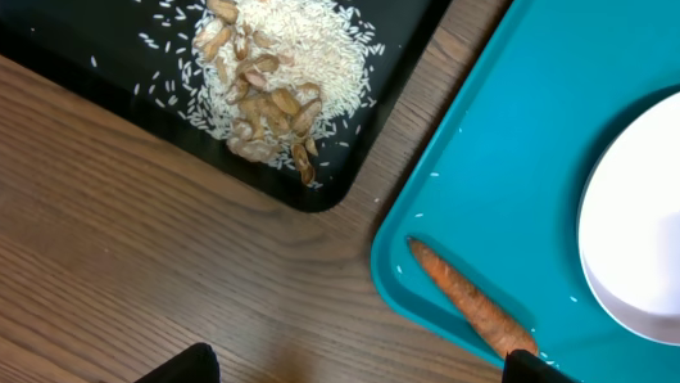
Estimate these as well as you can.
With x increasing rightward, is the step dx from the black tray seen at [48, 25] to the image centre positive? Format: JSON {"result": "yes"}
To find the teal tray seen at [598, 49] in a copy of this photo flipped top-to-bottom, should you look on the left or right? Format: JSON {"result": "right"}
